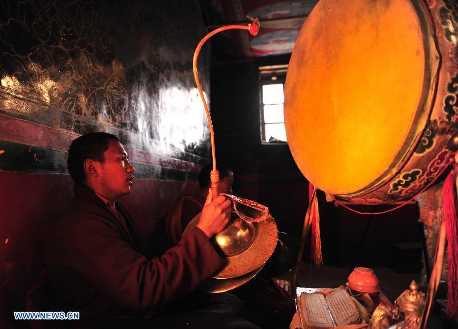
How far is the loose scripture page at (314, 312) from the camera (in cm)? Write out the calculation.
Edges: (316, 292), (316, 328)
Physical size ≈ 15.8 cm
Size in pixels = 328 − 292 = 36 px
Focal length ≈ 300 px
Distance from the camera = focal length × physical size ÷ size in pixels = 300 × 15.8 ÷ 36 = 131.7 cm
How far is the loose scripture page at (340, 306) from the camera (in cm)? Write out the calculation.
Edges: (334, 289), (349, 324)
Physical size ≈ 16.4 cm
Size in pixels = √((349 − 334)² + (324 − 289)²) = 38 px
Distance from the camera = focal length × physical size ÷ size in pixels = 300 × 16.4 ÷ 38 = 129.5 cm
